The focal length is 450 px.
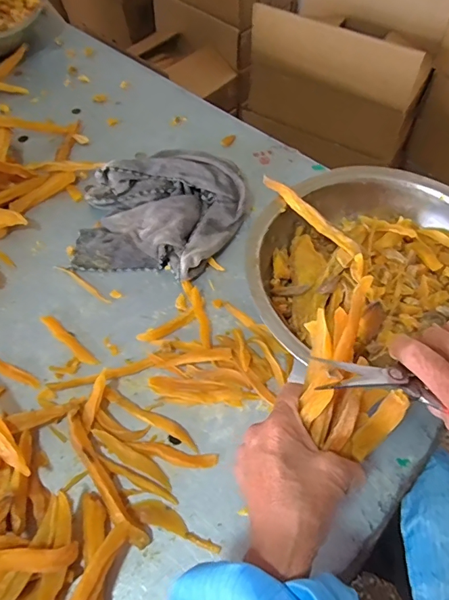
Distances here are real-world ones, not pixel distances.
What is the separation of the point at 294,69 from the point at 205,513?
1040 millimetres

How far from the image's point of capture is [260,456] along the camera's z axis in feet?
1.06

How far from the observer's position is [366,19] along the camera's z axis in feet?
3.96

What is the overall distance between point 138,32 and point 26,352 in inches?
69.32

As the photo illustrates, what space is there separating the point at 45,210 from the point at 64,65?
13.83 inches

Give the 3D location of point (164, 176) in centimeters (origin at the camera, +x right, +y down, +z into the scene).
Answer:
(-8.1, -16.7, 61.0)

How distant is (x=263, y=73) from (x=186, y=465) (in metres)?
1.04

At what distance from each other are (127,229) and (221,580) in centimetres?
42.1

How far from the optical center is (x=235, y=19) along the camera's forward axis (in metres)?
1.44

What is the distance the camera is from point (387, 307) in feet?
1.55

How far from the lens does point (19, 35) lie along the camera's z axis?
2.583 feet

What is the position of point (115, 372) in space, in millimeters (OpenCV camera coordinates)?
(-117, 78, 481)

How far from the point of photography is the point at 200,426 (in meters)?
0.46

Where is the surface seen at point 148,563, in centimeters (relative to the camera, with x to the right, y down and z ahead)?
(-6.6, 22.9, 39.3)

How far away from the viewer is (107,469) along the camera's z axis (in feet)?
1.41

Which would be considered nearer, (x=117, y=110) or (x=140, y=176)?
(x=140, y=176)

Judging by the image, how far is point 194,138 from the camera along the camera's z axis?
688 mm

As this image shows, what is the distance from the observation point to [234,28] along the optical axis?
1.47 m

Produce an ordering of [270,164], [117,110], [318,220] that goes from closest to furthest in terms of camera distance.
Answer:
[318,220] < [270,164] < [117,110]

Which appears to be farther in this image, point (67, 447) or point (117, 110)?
point (117, 110)

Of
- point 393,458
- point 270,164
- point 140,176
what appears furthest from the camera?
point 270,164

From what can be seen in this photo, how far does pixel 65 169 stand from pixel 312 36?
704 millimetres
